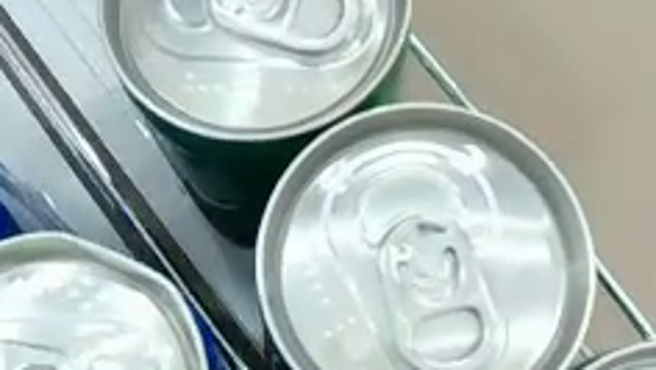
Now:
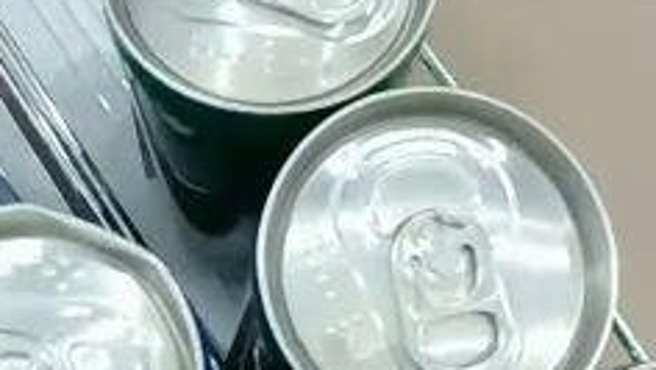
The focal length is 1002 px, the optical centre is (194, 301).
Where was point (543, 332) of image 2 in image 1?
[527, 323]
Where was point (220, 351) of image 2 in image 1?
[255, 351]
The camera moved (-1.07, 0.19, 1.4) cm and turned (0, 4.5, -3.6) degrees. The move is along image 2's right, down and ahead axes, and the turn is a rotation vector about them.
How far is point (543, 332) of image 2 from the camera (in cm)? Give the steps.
In image 1: (527, 323)
Lens distortion: too large to triangulate
Depth ≈ 13.7 cm
